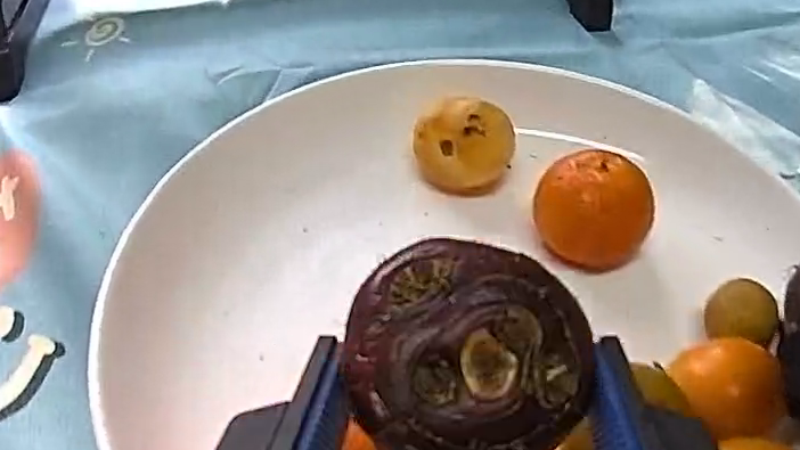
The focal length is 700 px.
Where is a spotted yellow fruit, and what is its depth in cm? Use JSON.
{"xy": [463, 147], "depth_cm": 26.2}
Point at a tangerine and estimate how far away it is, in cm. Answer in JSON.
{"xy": [594, 210], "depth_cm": 24.2}
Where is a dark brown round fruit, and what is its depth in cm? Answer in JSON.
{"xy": [468, 363], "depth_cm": 10.5}
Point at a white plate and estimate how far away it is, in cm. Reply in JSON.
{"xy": [193, 295], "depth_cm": 21.6}
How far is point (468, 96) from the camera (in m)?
0.274
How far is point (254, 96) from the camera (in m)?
0.308
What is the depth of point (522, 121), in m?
0.300
